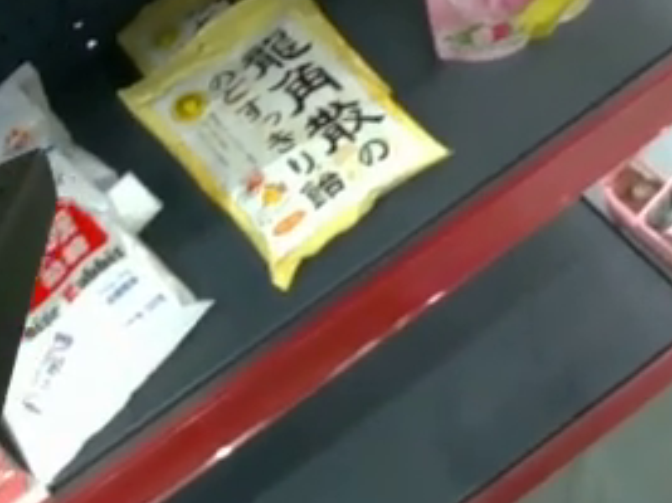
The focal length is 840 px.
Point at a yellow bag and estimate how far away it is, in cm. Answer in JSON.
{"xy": [270, 109], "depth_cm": 53.1}
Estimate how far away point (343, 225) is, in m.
0.499
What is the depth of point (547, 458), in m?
0.817
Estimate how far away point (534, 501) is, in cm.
89.3
